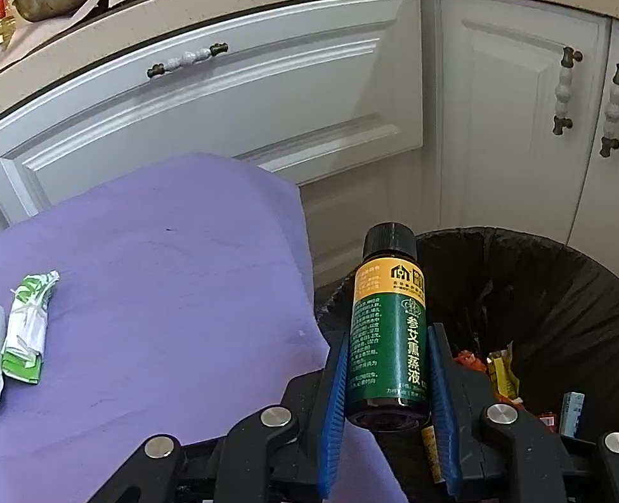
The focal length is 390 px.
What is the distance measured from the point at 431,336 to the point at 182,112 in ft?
1.778

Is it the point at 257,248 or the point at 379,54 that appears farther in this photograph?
the point at 379,54

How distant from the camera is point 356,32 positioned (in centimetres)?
54.8

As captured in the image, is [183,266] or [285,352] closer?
[285,352]

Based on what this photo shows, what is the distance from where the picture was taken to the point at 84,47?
0.451 metres

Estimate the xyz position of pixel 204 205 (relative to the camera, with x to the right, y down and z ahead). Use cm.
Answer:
(-8.3, -3.5, 29.6)

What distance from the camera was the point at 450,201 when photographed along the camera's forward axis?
763 millimetres

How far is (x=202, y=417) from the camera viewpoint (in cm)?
15.7

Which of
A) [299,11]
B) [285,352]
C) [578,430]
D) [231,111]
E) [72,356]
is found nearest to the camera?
[285,352]

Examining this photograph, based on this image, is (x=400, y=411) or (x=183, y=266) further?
(x=183, y=266)

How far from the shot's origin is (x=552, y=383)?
274 mm

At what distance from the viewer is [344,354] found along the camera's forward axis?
0.110 metres

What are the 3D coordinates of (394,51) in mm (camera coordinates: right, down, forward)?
(132, -342, 588)

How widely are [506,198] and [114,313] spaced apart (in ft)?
1.962

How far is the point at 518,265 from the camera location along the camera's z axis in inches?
12.34

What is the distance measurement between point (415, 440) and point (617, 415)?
0.532 feet

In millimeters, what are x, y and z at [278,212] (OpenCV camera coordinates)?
(-24, -29, 297)

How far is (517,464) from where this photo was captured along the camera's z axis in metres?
0.056

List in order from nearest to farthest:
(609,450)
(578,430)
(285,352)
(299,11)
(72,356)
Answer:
(609,450) → (285,352) → (72,356) → (578,430) → (299,11)

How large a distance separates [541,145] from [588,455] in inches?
20.68

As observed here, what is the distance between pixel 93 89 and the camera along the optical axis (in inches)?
18.37

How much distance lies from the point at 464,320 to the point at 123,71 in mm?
546

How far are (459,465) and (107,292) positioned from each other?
0.241 meters
